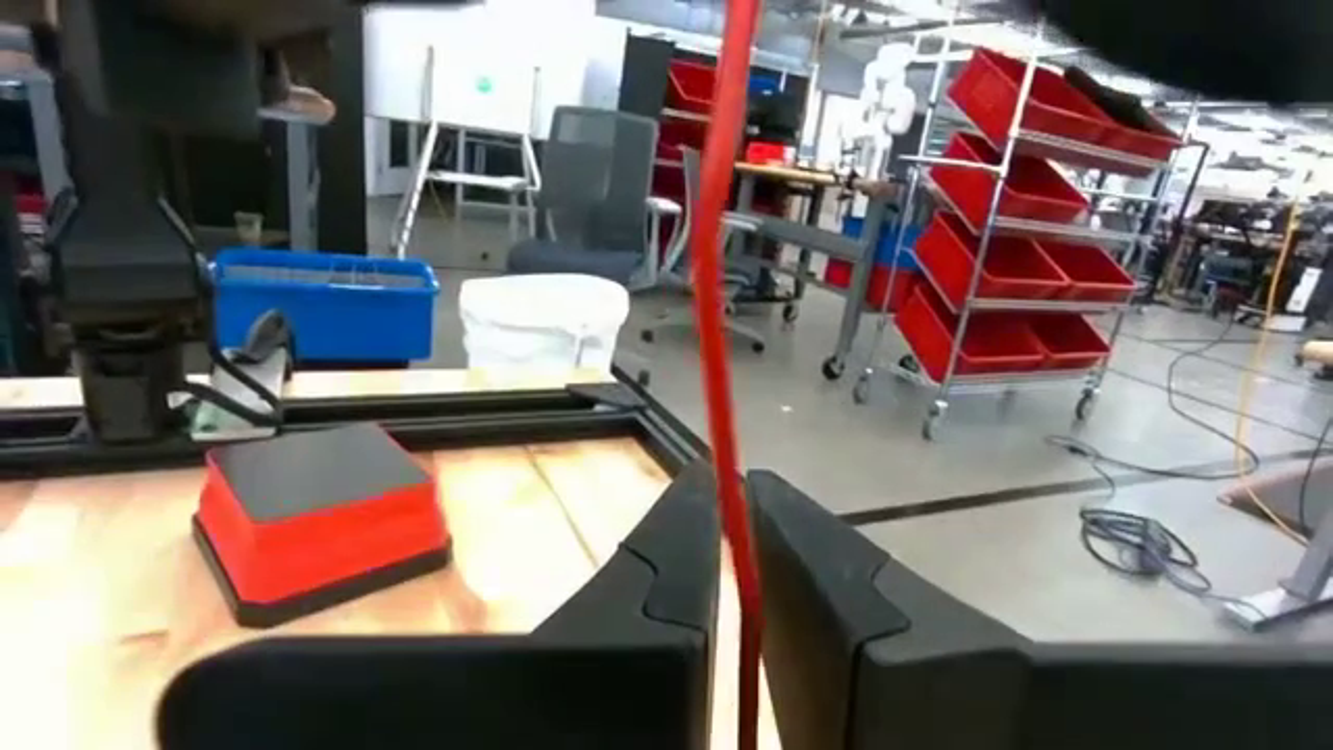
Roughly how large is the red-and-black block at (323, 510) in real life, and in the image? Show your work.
Actual size ≈ 12.4 cm
Opposite edges: (203, 550), (431, 475)
Apparent size = √((431 − 203)² + (550 − 475)²) = 240 px
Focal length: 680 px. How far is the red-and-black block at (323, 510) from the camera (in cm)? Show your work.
Distance = focal length × actual size / apparent size = 680 × 12.4 / 240 = 35.1 cm
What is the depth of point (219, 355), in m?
0.492
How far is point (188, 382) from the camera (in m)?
0.460
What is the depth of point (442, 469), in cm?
49.9
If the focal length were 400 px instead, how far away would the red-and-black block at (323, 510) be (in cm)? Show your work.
Distance = focal length × actual size / apparent size = 400 × 12.4 / 240 = 20.7 cm
